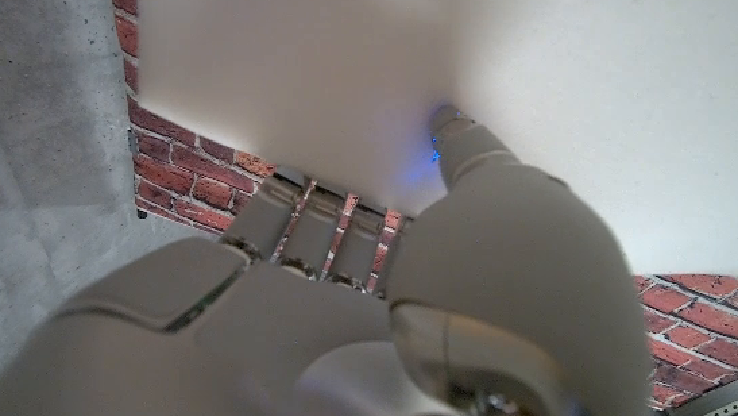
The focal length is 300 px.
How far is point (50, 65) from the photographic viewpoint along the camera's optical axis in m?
0.53

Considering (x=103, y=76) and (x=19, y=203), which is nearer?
(x=19, y=203)

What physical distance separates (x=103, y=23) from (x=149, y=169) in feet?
0.91

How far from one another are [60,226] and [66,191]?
0.07 meters

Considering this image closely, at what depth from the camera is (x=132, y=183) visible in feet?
2.63

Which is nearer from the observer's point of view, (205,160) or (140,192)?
(205,160)

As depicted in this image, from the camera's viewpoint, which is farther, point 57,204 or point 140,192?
point 140,192

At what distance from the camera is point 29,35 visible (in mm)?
485

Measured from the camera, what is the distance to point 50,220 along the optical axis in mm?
615

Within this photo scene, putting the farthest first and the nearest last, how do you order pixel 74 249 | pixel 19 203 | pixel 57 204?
pixel 74 249 → pixel 57 204 → pixel 19 203

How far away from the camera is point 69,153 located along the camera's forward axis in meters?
0.61

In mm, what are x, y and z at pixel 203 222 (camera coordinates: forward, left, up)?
(751, 416, -33)

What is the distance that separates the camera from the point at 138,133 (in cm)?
66.6

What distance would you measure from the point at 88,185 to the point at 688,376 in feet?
5.03

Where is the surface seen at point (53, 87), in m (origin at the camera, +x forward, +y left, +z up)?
(0.541, 0.566, 0.200)

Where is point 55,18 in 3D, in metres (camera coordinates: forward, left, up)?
(0.513, 0.532, 0.297)

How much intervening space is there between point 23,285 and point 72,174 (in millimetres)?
223

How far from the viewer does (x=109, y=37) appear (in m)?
0.61

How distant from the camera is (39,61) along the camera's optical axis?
20.06 inches

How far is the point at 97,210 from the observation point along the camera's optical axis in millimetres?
721

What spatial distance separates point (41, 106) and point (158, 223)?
0.49 m

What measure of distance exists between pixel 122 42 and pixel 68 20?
0.278ft

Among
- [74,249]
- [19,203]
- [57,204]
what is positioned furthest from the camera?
[74,249]
